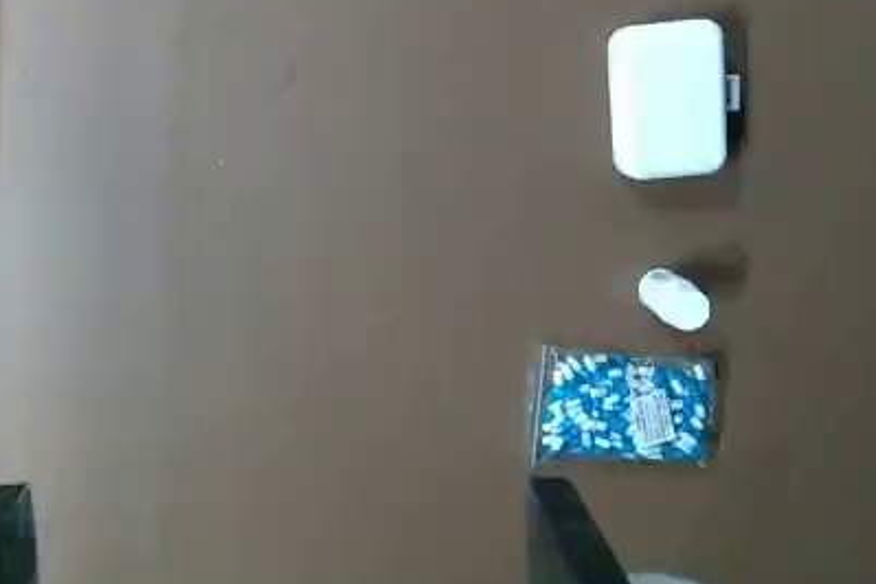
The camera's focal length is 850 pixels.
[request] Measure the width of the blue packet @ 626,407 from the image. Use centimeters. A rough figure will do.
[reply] 9 cm.
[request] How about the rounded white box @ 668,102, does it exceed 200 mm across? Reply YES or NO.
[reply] NO.
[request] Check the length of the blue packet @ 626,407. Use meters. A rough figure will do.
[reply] 0.14 m.
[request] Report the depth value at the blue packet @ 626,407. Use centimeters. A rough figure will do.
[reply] 65 cm.
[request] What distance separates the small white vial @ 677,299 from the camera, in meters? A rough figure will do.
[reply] 0.60 m.
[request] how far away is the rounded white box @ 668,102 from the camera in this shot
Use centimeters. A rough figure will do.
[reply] 59 cm.
